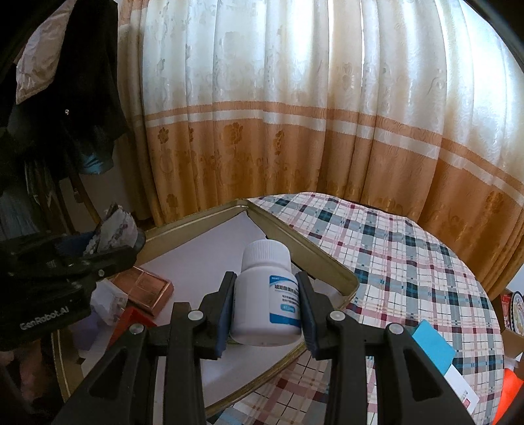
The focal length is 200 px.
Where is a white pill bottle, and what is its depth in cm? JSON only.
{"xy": [267, 294], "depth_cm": 8.8}
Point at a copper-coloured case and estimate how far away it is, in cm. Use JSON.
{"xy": [143, 289], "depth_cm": 17.5}
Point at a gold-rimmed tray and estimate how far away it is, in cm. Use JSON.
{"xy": [315, 258], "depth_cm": 21.4}
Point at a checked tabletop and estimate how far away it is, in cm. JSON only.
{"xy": [409, 261], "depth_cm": 24.6}
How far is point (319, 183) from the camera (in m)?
0.584
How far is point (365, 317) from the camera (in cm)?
18.6
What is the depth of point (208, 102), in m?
0.611
